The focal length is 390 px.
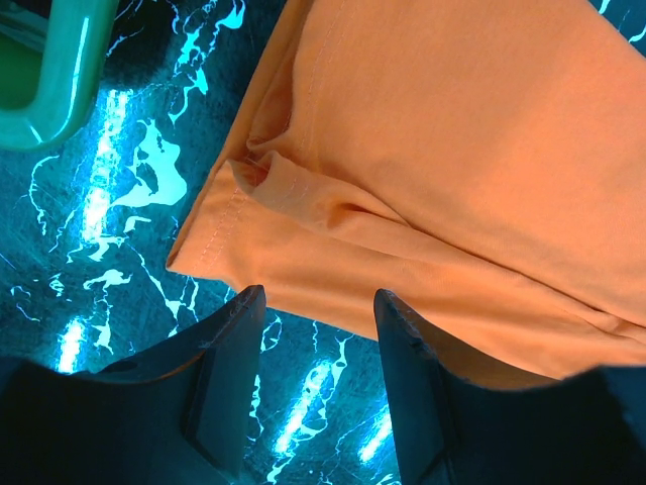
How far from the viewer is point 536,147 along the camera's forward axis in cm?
21.1

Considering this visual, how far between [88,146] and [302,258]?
11.1cm

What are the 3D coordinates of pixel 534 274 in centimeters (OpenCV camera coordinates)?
(13.3, 1.8, 24.8)

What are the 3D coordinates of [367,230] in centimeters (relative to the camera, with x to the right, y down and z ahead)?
(2.1, -0.7, 19.3)

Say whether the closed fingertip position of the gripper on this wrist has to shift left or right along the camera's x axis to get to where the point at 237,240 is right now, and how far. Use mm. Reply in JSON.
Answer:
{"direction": "left", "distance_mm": 41}

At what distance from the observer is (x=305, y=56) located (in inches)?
6.08

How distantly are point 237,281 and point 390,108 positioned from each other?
0.113 meters

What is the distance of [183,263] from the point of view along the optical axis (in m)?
0.188

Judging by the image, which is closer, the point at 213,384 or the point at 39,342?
the point at 213,384

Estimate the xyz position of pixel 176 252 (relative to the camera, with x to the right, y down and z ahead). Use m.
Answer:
(-0.071, 0.003, 0.187)

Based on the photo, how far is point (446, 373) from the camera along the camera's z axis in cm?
7.2

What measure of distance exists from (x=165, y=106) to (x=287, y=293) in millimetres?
110

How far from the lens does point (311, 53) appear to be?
6.11 inches

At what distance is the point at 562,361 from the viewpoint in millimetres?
293

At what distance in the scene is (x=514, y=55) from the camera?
0.183 m

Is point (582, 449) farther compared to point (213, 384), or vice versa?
point (213, 384)

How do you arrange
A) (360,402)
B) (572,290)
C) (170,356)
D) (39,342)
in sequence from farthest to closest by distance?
(360,402) > (572,290) > (39,342) > (170,356)

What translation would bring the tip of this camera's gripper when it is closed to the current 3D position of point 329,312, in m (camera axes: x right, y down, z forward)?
(0.005, 0.019, 0.080)

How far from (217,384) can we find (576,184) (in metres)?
0.233

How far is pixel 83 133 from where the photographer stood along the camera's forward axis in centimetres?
16.4

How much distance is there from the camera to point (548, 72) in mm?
191

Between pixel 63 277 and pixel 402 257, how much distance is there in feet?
0.561

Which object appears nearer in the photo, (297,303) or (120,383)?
(120,383)

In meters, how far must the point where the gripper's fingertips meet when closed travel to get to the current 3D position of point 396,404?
0.051

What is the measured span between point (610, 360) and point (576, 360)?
0.106 feet

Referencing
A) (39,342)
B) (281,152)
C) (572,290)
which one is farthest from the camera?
(572,290)

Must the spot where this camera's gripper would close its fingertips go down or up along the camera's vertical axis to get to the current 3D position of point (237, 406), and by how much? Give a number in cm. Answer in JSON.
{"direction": "down", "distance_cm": 2.5}
